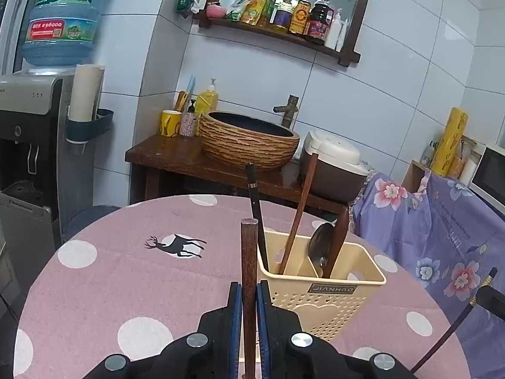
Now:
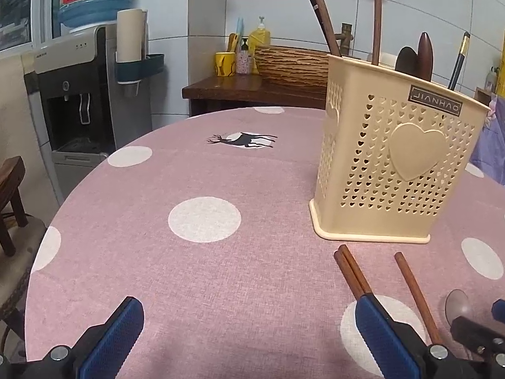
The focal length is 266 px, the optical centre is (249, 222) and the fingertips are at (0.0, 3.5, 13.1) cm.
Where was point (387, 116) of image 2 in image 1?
[288, 302]
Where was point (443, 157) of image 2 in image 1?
[335, 317]
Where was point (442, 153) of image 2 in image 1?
[335, 314]
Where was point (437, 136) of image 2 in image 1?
[330, 307]
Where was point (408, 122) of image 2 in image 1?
[305, 304]
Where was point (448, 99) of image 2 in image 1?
[343, 286]
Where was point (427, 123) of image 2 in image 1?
[322, 301]
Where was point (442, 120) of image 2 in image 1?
[336, 298]
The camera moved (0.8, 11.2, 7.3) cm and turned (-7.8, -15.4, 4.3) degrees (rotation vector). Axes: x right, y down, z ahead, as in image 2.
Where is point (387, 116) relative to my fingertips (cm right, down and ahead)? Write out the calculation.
In image 1: (288, 302)
Lens distortion: too large to triangulate
Depth ≈ 15.8 cm
Right of the camera ≈ 9.7 cm
Down from the camera ≈ -7.4 cm
From the fingertips = (right, down, depth) - fingertips = (9.7, -7.4, 15.8) - (0.0, 3.5, 13.1) = (9.7, -10.9, 2.7) cm
If I closed now, would that point be between the fingertips? no
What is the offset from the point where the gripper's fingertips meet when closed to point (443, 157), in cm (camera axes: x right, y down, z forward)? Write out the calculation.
In image 1: (335, 317)
Lens distortion: too large to triangulate
Depth ≈ 17.2 cm
Right of the camera ≈ 16.1 cm
Down from the camera ≈ -5.3 cm
From the fingertips = (right, down, depth) - fingertips = (16.1, -5.3, 17.2) - (0.0, 3.5, 13.1) = (16.1, -8.8, 4.1) cm
If I closed now, would that point be between the fingertips? no
